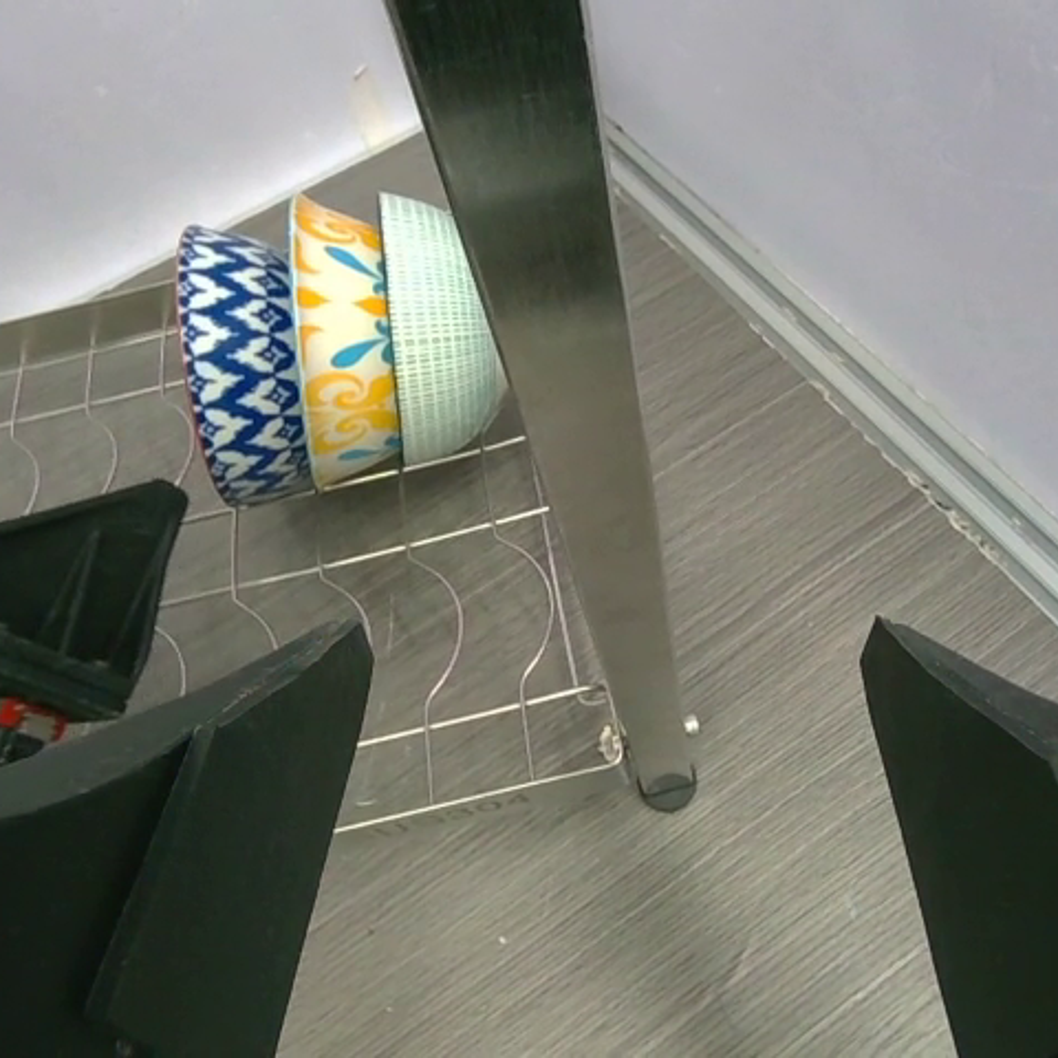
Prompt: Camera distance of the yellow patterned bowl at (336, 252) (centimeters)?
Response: roughly 32cm

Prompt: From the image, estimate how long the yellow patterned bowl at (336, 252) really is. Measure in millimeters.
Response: roughly 101mm

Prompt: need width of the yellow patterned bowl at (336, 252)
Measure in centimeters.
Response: roughly 3cm

